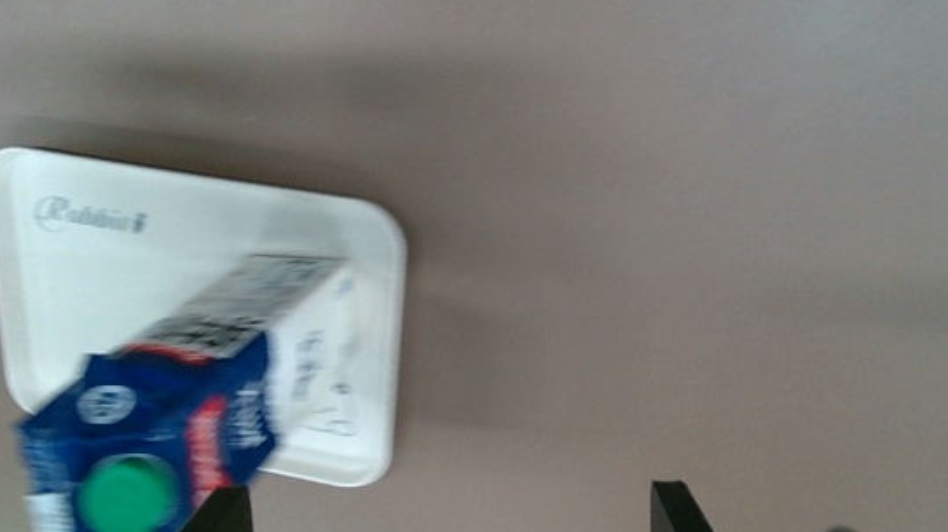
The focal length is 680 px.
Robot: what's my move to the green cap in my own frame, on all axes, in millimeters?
left 136, down 52, forward 102

